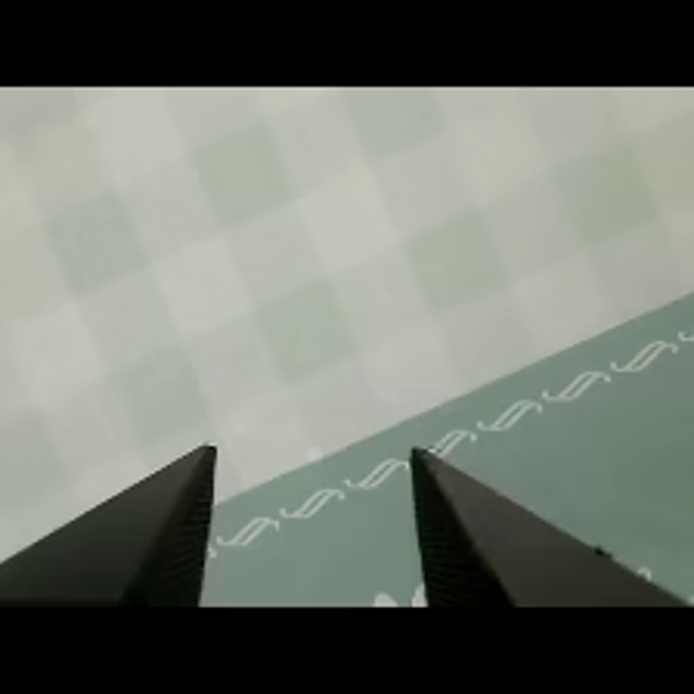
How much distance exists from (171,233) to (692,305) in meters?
0.248

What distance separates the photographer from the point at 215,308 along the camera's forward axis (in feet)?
1.165

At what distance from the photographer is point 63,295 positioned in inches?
14.01

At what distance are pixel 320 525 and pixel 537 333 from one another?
0.139 meters

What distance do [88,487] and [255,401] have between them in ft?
0.303

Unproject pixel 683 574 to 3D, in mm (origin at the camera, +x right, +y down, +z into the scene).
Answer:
(172, 103, 356)

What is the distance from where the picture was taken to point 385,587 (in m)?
0.361

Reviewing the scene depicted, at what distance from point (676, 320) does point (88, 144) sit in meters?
0.290

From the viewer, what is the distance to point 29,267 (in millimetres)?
355

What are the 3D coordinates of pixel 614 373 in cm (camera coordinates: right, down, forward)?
(13.8, 0.7, 35.3)

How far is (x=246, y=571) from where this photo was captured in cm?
36.3

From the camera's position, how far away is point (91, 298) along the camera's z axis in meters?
0.356

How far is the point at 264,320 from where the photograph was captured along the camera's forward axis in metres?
0.355

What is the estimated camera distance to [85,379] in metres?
0.358

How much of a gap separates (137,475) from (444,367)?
15.6 cm

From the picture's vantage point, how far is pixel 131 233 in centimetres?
35.3

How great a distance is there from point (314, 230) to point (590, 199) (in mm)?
130

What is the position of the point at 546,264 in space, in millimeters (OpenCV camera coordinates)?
(105, -45, 351)
